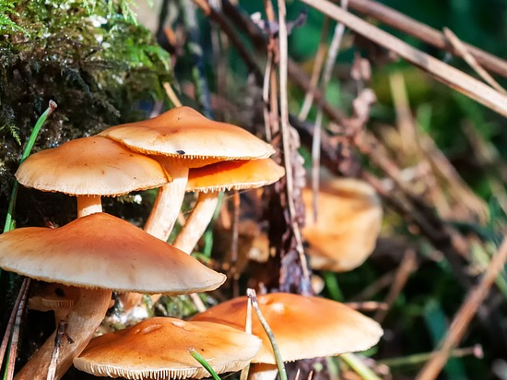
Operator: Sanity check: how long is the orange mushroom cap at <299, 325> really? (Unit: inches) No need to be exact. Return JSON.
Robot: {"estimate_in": 2}
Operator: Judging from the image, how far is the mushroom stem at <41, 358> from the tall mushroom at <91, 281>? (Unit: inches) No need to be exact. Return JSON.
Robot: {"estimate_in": 2}
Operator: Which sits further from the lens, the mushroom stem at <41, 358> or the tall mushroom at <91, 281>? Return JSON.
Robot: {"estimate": "mushroom stem"}
